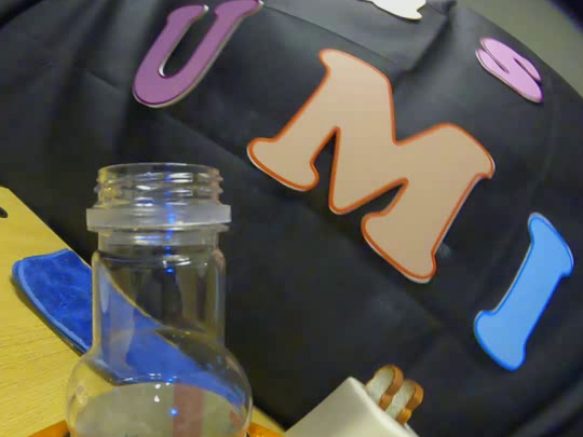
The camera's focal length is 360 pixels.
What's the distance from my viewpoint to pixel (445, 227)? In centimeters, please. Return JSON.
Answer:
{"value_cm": 53.6}
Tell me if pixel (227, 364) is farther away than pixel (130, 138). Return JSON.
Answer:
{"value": false}
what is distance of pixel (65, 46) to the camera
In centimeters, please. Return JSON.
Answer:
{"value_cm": 64.1}
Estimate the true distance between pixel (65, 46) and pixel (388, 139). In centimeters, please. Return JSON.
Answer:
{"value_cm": 77.5}
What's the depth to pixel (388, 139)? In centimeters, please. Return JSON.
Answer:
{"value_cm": 56.5}
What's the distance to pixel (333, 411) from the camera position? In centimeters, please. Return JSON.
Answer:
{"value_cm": 36.8}
